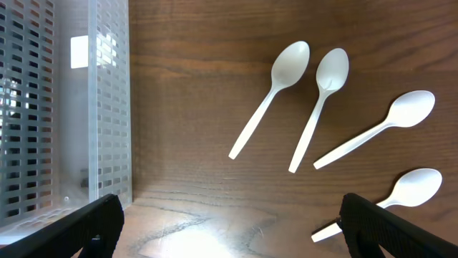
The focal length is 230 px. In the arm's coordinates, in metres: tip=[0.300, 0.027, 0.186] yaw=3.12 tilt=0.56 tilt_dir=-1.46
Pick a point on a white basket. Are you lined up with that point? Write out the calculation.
White basket: pixel (66, 161)
Spot straight below the gripper: (240, 176)
Error right in the image ≈ -0.228 m
Error up in the image ≈ 0.015 m
Image right, in the arm's axes = (cos(yaw), sin(yaw)) = (cos(3.12), sin(3.12)) = (-1.000, 0.022)
Image up, in the arm's axes = (-sin(yaw), cos(yaw)) = (-0.022, -1.000)
Move = error right × image right + error up × image up = -0.228 × (-1.000, 0.022) + 0.015 × (-0.022, -1.000) = (0.228, -0.020) m
New position = tip + move = (0.300, 0.027) + (0.228, -0.020) = (0.528, 0.007) m
Length of the move = √(0.228² + (-0.020)²) = 0.229 m
Lined up (within 0.02 m)? 0.229 ≥ 0.02, so no
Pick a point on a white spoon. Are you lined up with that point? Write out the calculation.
White spoon: pixel (291, 61)
Spot straight below the gripper: (240, 176)
Error right in the image ≈ 0.064 m
Error up in the image ≈ 0.139 m
Image right, in the arm's axes = (cos(yaw), sin(yaw)) = (cos(3.12), sin(3.12)) = (-1.000, 0.022)
Image up, in the arm's axes = (-sin(yaw), cos(yaw)) = (-0.022, -1.000)
Move = error right × image right + error up × image up = 0.064 × (-1.000, 0.022) + 0.139 × (-0.022, -1.000) = (-0.067, -0.138) m
New position = tip + move = (0.300, 0.027) + (-0.067, -0.138) = (0.233, -0.111) m
Length of the move = √((-0.067)² + (-0.138)²) = 0.153 m
Lined up (within 0.02 m)? 0.153 ≥ 0.02, so no
